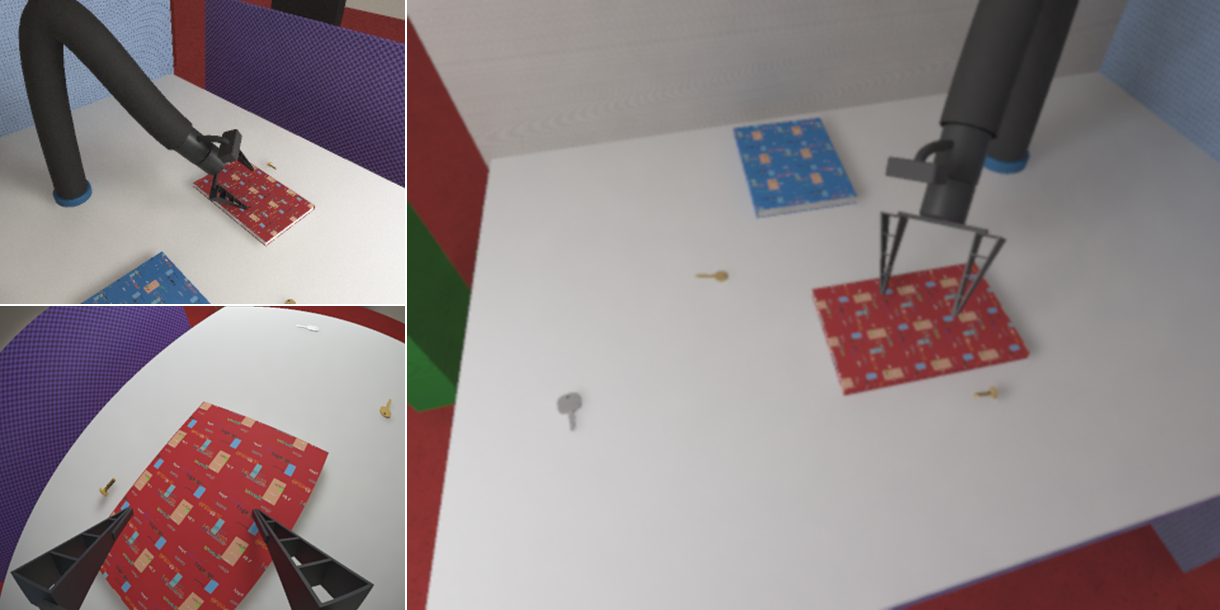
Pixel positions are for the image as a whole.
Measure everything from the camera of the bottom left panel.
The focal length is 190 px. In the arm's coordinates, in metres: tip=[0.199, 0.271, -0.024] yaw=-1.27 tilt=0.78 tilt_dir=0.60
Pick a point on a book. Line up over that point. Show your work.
Book: at (208, 514)
Spot straight below the gripper: (199, 518)
Error right in the image: about 0.009 m
Error up in the image: about 0.003 m
Image right, in the arm's axes = (cos(yaw), sin(yaw)) = (cos(-1.27), sin(-1.27)) = (0.296, -0.955)
Image up, in the arm's axes = (-sin(yaw), cos(yaw)) = (0.955, 0.296)
Move = error right * image right + error up * image up = 0.009 * (0.296, -0.955) + 0.003 * (0.955, 0.296) = (0.006, -0.008) m
Target = tip + move = (0.199, 0.271) + (0.006, -0.008) = (0.205, 0.263) m
Distance to move = sqrt(0.006^2 + (-0.008)^2) = 0.010 m
Lined up to begin with (within 0.02 m)? 0.010 < 0.02, so yes
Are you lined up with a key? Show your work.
Key: at (385, 410)
Spot straight below the gripper: (199, 518)
Error right in the image: about 0.262 m
Error up in the image: about 0.105 m
Image right, in the arm's axes = (cos(yaw), sin(yaw)) = (cos(-1.27), sin(-1.27)) = (0.296, -0.955)
Image up, in the arm's axes = (-sin(yaw), cos(yaw)) = (0.955, 0.296)
Move = error right * image right + error up * image up = 0.262 * (0.296, -0.955) + 0.105 * (0.955, 0.296) = (0.178, -0.219) m
Target = tip + move = (0.199, 0.271) + (0.178, -0.219) = (0.377, 0.052) m
Distance to move = sqrt(0.178^2 + (-0.219)^2) = 0.282 m
Lined up (within 0.02 m)? 0.282 >= 0.02, so no
